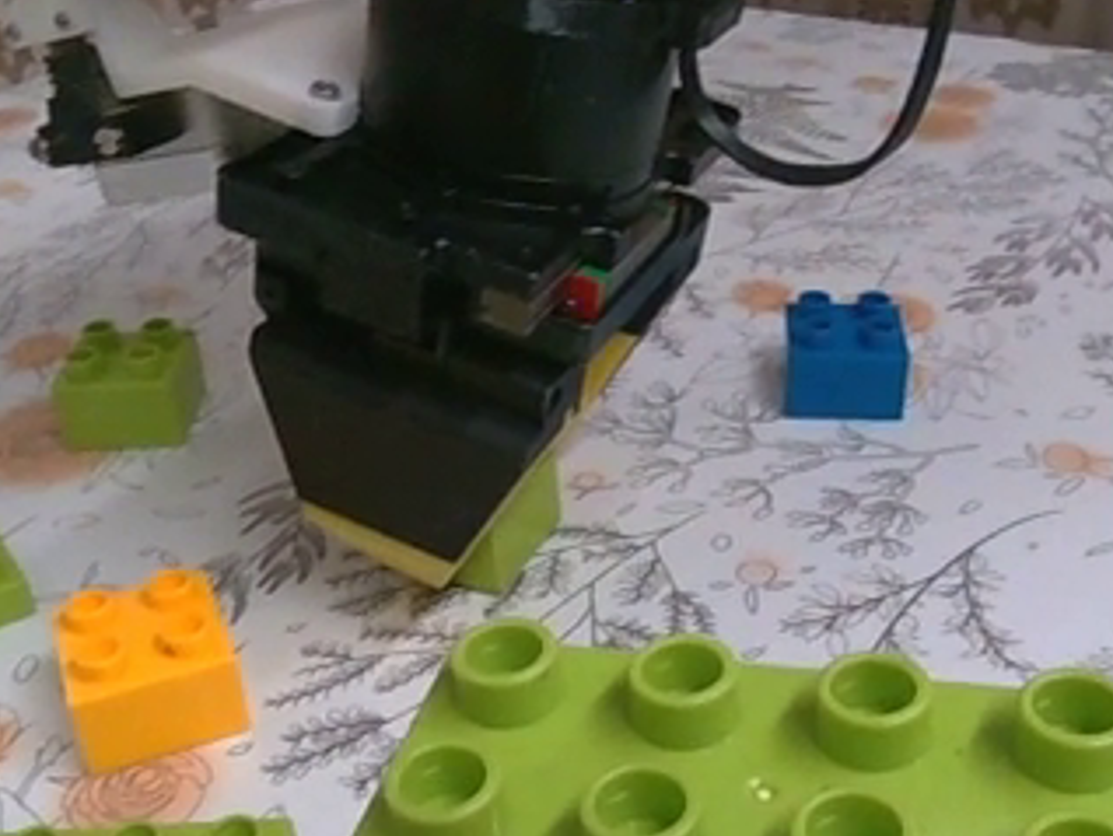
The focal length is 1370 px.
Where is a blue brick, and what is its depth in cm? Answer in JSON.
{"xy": [848, 355], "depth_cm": 35.3}
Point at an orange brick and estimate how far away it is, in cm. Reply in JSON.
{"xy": [148, 666], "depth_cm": 25.8}
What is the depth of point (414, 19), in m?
0.23
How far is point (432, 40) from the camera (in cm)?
22.5
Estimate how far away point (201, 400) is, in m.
0.38
